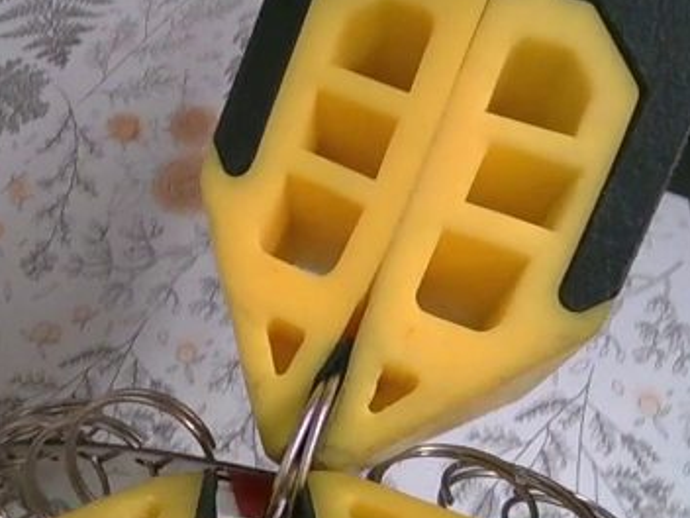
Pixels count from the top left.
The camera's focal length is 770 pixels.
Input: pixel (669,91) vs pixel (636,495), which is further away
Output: pixel (636,495)
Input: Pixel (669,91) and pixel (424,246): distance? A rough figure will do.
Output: 33 millimetres
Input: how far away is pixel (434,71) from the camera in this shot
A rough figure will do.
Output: 95 millimetres
